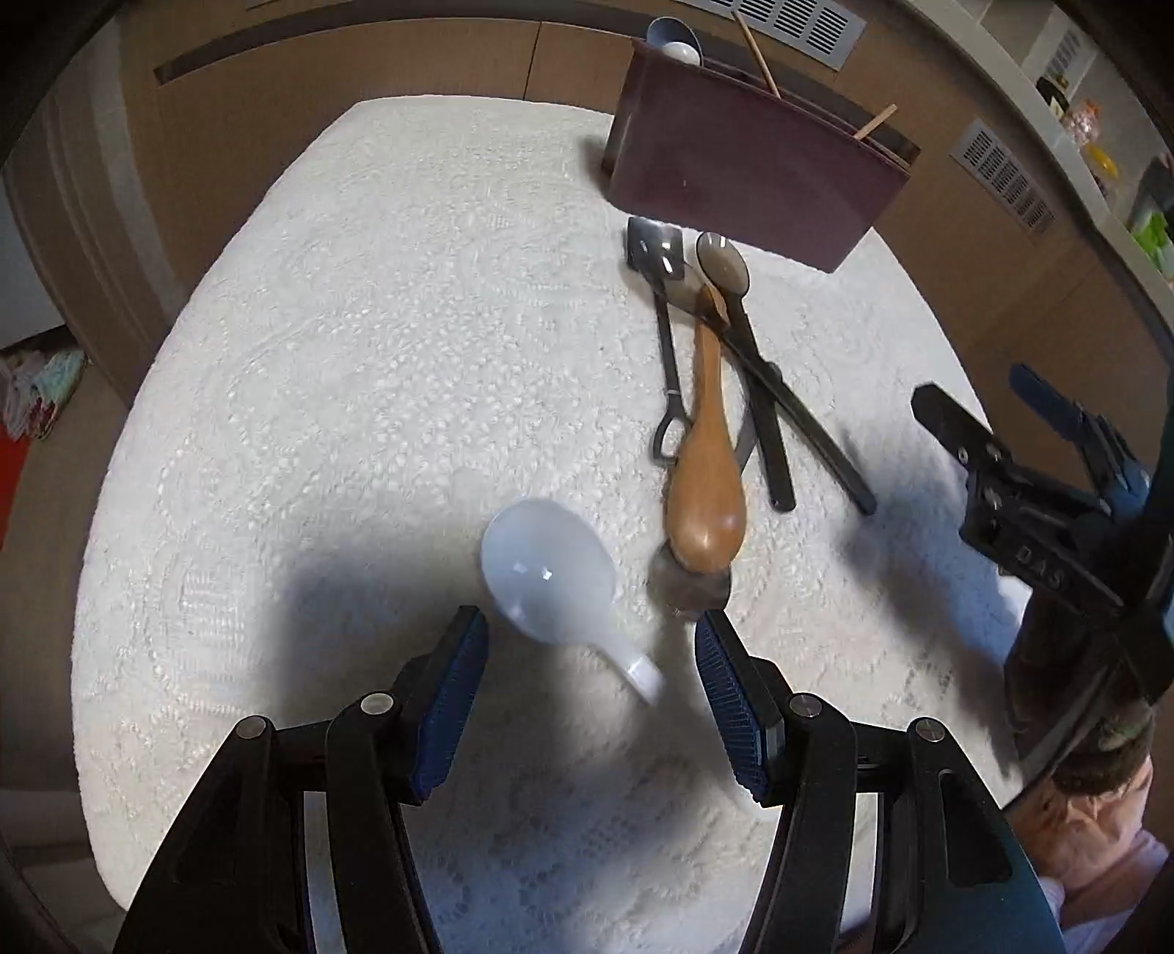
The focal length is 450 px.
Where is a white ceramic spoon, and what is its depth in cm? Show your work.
Pixel: (552, 580)
Opposite edges: (522, 634), (616, 587)
Size in the image = √((616 - 522)² + (634 - 587)²) = 105 px
True size ≈ 3.1 cm
Distance from the camera = focal length × true size / size in the image = 450 × 3.1 / 105 = 13.3 cm
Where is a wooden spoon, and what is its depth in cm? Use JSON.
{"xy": [706, 485], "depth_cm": 14.7}
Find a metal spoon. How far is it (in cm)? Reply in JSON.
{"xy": [690, 588], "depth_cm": 13.8}
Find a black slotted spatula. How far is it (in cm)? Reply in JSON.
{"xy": [655, 254], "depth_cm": 20.0}
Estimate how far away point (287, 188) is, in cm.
18.4
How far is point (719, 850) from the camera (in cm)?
10.5
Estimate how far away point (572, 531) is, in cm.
13.2
